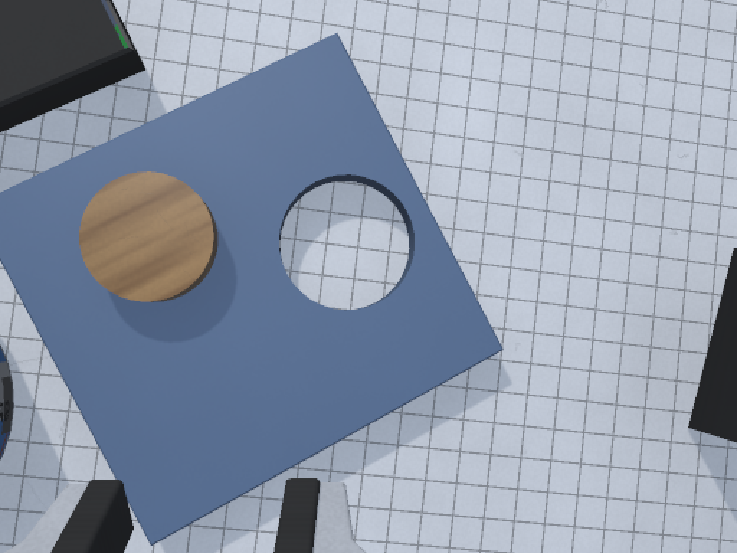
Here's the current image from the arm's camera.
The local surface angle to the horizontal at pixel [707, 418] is 90°.
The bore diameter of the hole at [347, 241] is 3.4 cm.
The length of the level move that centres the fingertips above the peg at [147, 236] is 5.7 cm.
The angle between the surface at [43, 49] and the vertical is 90°.
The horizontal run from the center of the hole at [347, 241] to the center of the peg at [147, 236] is 4.7 cm.
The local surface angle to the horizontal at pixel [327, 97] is 0°.
